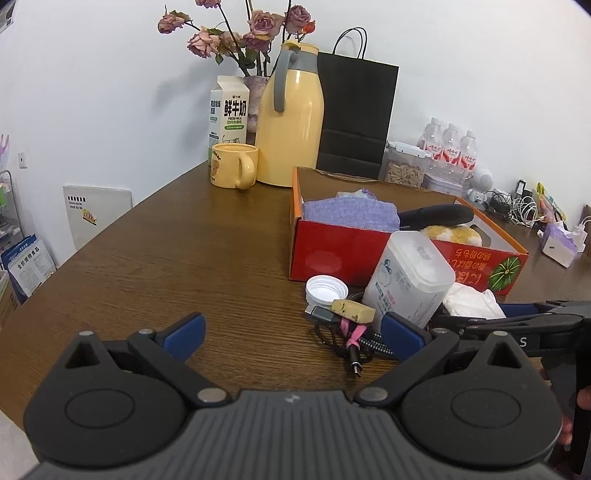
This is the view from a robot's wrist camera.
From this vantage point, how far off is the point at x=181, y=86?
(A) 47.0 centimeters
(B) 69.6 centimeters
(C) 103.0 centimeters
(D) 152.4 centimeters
B
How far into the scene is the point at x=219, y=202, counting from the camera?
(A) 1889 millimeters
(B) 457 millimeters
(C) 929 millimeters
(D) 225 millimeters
B
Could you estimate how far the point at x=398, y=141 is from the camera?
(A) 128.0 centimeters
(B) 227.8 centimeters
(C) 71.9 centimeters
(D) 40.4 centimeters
C
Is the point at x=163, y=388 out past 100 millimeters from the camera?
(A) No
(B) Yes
A
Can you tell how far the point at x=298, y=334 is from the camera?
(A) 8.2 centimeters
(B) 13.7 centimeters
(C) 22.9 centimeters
C
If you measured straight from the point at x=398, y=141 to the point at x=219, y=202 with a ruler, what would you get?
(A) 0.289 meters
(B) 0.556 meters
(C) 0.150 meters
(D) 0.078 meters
B
